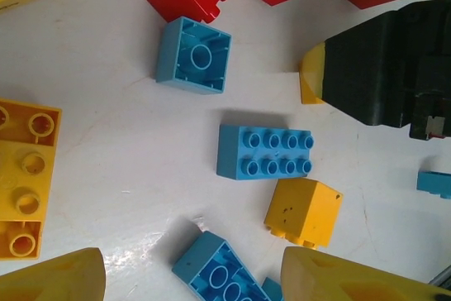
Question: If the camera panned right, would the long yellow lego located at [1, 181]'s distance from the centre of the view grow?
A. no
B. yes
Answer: B.

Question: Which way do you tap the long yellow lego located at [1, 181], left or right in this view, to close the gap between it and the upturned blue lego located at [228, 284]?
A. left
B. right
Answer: B.

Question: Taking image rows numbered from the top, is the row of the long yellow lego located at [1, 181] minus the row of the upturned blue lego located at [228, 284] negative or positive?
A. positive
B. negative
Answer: B.

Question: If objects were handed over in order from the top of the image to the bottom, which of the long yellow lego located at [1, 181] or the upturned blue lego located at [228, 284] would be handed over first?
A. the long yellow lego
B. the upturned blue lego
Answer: A.

